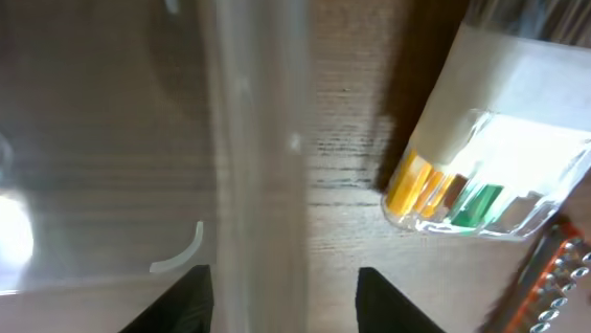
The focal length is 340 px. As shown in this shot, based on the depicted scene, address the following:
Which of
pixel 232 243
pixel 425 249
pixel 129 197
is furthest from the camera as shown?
pixel 425 249

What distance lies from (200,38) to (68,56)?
47 mm

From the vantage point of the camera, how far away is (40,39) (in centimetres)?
11.0

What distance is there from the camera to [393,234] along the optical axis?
7.34 inches

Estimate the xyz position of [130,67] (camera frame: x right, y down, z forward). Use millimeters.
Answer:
(-60, -36, 120)

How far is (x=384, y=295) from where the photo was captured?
75 millimetres

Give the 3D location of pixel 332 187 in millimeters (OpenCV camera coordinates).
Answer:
(17, 10, 163)

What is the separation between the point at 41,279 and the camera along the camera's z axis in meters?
0.162

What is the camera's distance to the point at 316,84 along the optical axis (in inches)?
5.32

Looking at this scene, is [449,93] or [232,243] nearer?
[449,93]

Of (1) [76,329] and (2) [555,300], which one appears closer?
(1) [76,329]

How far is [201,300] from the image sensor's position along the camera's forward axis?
84 mm

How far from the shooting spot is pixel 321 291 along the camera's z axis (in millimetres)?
202

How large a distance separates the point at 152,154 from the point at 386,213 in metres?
0.109

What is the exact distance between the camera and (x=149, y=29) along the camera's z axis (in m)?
0.115

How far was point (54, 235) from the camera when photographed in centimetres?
15.1

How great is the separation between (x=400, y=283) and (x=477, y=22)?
0.153 meters

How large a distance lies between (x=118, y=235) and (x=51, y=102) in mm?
67

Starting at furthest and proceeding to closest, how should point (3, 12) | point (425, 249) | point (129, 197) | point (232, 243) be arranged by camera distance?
point (425, 249)
point (232, 243)
point (129, 197)
point (3, 12)

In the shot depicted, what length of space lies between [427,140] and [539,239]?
13.5 cm

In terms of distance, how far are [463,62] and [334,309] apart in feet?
0.527

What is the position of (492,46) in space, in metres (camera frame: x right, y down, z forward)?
(0.061, -0.037, 0.107)

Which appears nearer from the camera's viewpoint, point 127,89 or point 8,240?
point 127,89
